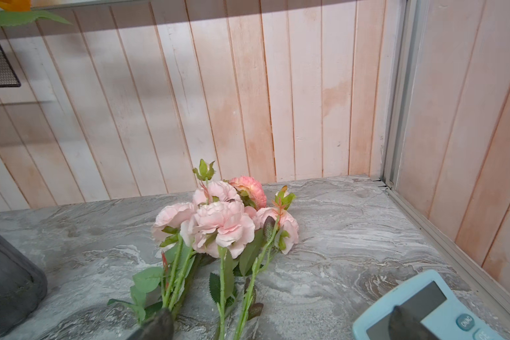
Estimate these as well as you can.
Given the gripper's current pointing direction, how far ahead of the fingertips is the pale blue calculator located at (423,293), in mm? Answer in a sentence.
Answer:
The remaining forward travel before the fingers are even with the pale blue calculator located at (423,293) is 94mm.
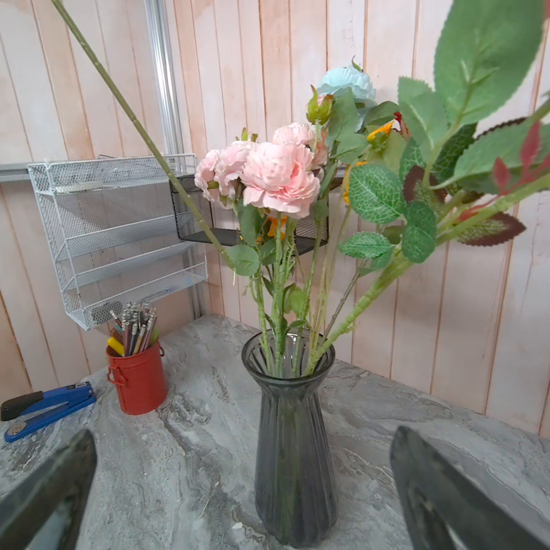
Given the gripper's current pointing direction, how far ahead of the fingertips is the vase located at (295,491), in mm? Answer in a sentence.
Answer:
The remaining forward travel before the fingers are even with the vase located at (295,491) is 138mm.
